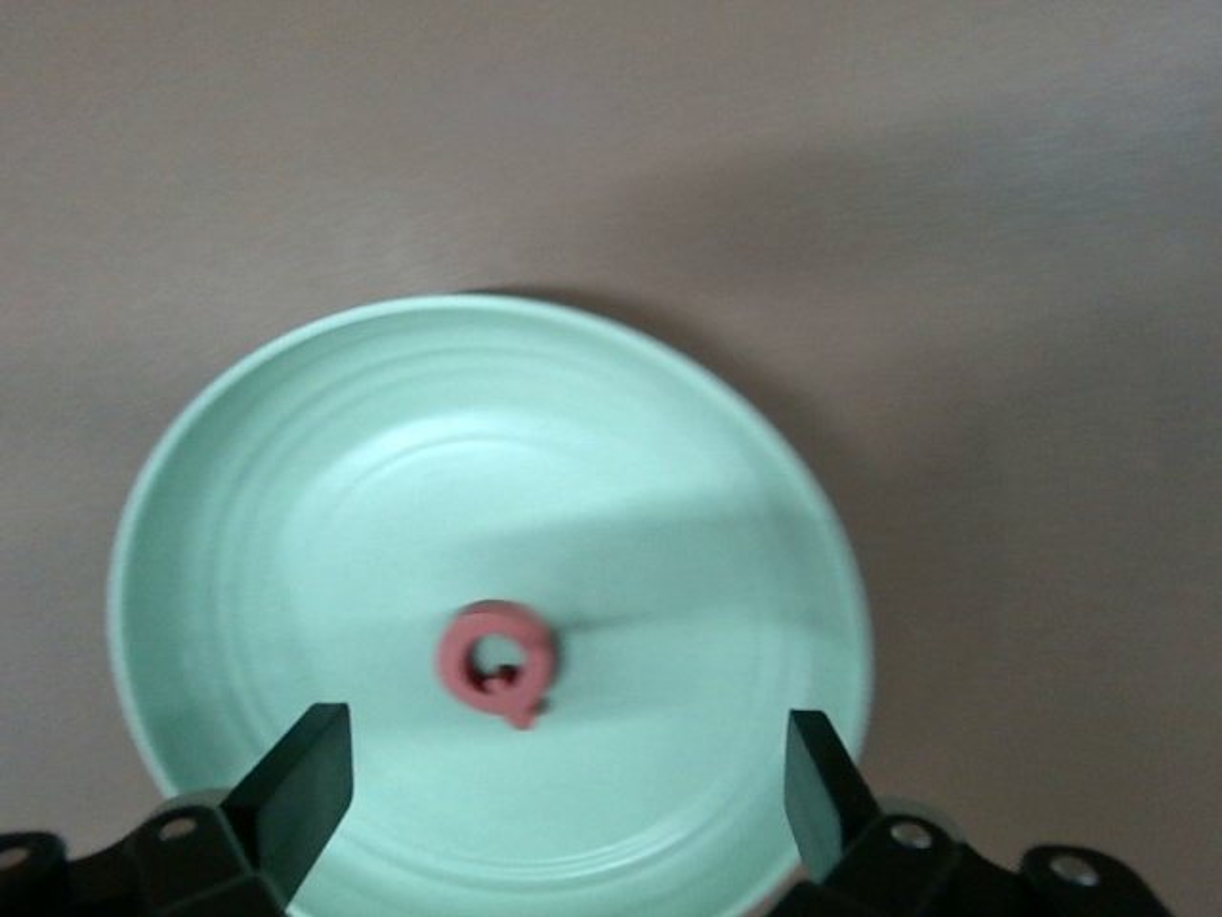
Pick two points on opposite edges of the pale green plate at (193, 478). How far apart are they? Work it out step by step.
Actual size: about 19.5 cm
Edges: (107, 606), (865, 606)
Size in the image = 865 - 107 = 758 px
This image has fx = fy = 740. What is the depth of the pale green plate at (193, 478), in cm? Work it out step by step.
Distance = focal length * actual size / size in the image = 740 * 19.5 / 758 = 19.0 cm
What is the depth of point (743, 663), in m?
0.209
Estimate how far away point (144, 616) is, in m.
0.199
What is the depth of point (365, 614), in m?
0.215
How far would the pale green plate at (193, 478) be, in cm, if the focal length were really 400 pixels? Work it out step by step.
Distance = focal length * actual size / size in the image = 400 * 19.5 / 758 = 10.3 cm
